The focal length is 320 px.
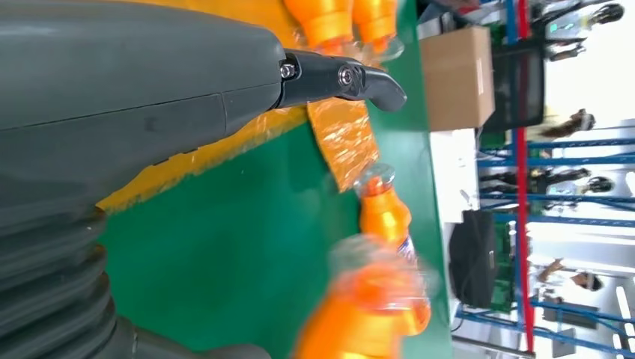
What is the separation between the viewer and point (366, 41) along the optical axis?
1.555 feet

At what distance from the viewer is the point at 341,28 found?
0.366 meters

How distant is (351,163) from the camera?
0.454m

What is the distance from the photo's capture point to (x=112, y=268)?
0.764ft

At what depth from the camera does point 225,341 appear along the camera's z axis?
1.044ft

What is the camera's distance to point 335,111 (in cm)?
43.9

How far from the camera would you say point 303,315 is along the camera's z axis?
1.366 ft
